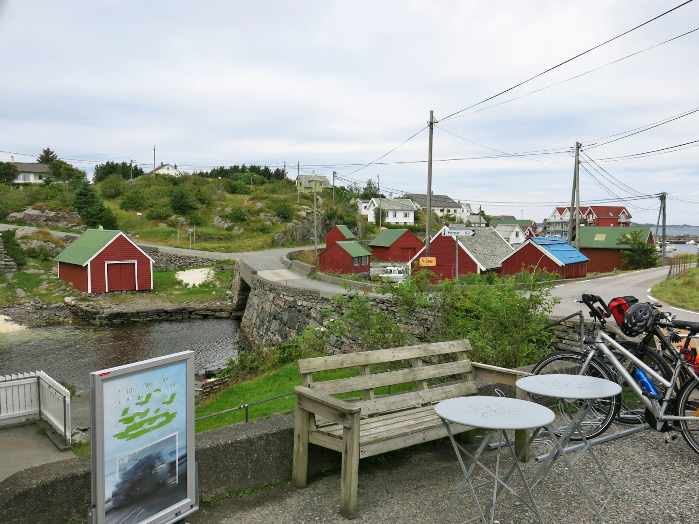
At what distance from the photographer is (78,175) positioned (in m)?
71.6

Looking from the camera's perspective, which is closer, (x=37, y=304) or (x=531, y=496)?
(x=531, y=496)

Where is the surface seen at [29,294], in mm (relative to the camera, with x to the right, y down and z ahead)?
(-18813, 1889, 30781)

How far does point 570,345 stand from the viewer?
8.88 metres

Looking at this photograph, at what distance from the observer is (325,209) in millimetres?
66125

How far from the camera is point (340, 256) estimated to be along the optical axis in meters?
33.8

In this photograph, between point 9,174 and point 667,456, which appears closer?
point 667,456

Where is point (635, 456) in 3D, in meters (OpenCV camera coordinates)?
(2.70, 1.84, 4.95)

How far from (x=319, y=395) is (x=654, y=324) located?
314 centimetres

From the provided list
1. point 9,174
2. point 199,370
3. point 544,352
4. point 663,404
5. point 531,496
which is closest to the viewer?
point 531,496

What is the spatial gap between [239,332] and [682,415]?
23164 mm

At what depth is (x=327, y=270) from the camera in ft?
112

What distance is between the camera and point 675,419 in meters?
4.63

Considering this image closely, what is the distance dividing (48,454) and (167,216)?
46.8 m

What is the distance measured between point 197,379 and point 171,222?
38231 mm

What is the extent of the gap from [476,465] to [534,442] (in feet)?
2.19

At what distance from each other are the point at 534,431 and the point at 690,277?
64.7 ft

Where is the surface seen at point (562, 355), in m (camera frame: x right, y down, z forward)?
(2.16, 0.95, 5.32)

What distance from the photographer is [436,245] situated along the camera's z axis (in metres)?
31.3

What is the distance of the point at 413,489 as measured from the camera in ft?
14.1

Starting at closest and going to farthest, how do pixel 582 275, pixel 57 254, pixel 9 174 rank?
pixel 582 275 < pixel 57 254 < pixel 9 174

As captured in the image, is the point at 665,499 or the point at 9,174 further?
the point at 9,174

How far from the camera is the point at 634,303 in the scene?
499 cm
